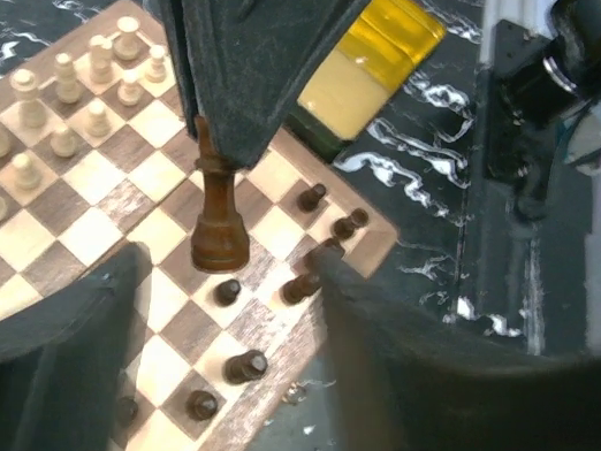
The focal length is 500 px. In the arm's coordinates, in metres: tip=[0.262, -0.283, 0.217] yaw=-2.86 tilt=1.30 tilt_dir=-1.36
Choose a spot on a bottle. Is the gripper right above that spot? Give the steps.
Bottle: at (395, 33)
Spot straight below the gripper: (227, 253)
Offset right in the image ≈ 0.195 m
Offset up in the image ≈ 0.275 m
Image right, in the arm's axes = (cos(yaw), sin(yaw)) = (cos(-2.86), sin(-2.86)) = (-0.961, -0.278)
Image up, in the arm's axes = (-sin(yaw), cos(yaw)) = (0.278, -0.961)
Move = offset right × image right + offset up × image up = 0.195 × (-0.961, -0.278) + 0.275 × (0.278, -0.961) = (-0.111, -0.318) m
Goal = tip + move = (0.262, -0.283) + (-0.111, -0.318) = (0.151, -0.601) m
Length of the move = √((-0.111)² + (-0.318)²) = 0.337 m
Lined up (within 0.02 m)? 0.337 ≥ 0.02, so no
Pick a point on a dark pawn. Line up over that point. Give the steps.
Dark pawn: at (245, 367)
Spot straight below the gripper: (227, 253)
Offset right in the image ≈ 0.041 m
Offset up in the image ≈ -0.021 m
Image right, in the arm's axes = (cos(yaw), sin(yaw)) = (cos(-2.86), sin(-2.86)) = (-0.961, -0.278)
Image up, in the arm's axes = (-sin(yaw), cos(yaw)) = (0.278, -0.961)
Move = offset right × image right + offset up × image up = 0.041 × (-0.961, -0.278) + (-0.021) × (0.278, -0.961) = (-0.045, 0.009) m
Goal = tip + move = (0.262, -0.283) + (-0.045, 0.009) = (0.217, -0.274) m
Length of the move = √((-0.045)² + 0.009²) = 0.046 m
Lined up already (within 0.02 m)? 0.046 ≥ 0.02, so no
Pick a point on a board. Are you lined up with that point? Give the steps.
Board: at (116, 195)
Spot straight below the gripper: (227, 253)
Offset right in the image ≈ -0.037 m
Offset up in the image ≈ 0.090 m
Image right, in the arm's axes = (cos(yaw), sin(yaw)) = (cos(-2.86), sin(-2.86)) = (-0.961, -0.278)
Image up, in the arm's axes = (-sin(yaw), cos(yaw)) = (0.278, -0.961)
Move = offset right × image right + offset up × image up = -0.037 × (-0.961, -0.278) + 0.090 × (0.278, -0.961) = (0.061, -0.076) m
Goal = tip + move = (0.262, -0.283) + (0.061, -0.076) = (0.323, -0.359) m
Length of the move = √(0.061² + (-0.076)²) = 0.097 m
Lined up (within 0.02 m)? 0.097 ≥ 0.02, so no
